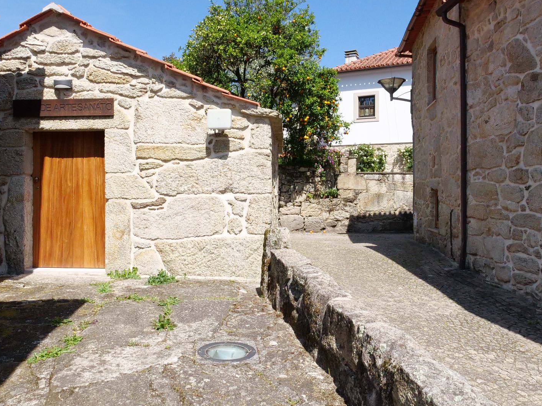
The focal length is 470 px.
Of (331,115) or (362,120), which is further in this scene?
(362,120)

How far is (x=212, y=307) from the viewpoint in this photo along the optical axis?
4313mm

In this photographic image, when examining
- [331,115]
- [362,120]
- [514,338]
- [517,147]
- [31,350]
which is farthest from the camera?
[362,120]

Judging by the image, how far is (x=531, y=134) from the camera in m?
5.08

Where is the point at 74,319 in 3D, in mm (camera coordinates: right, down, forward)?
(-1637, 974, 3820)

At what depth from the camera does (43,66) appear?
5.45 meters

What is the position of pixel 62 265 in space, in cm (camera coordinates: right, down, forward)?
(-259, 78, 570)

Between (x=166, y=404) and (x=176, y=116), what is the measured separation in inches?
145

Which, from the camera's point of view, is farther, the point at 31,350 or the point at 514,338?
the point at 514,338

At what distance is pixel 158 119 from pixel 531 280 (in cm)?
446

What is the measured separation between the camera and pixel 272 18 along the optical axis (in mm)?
13068

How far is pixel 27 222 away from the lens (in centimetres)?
550

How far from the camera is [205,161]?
5.46 meters

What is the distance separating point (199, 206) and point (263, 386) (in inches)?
119

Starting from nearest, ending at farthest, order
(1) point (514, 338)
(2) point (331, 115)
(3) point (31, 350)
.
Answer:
(3) point (31, 350)
(1) point (514, 338)
(2) point (331, 115)

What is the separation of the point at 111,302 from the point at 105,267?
4.71ft

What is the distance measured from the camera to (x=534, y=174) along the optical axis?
5.02 meters

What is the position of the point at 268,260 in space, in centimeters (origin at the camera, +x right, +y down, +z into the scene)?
(-3, 57, 465)

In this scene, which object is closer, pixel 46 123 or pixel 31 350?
pixel 31 350

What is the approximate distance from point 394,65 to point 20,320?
59.1 ft

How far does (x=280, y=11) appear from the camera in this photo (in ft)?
44.0

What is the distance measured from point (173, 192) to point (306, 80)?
26.6 feet

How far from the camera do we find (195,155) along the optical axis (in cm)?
545
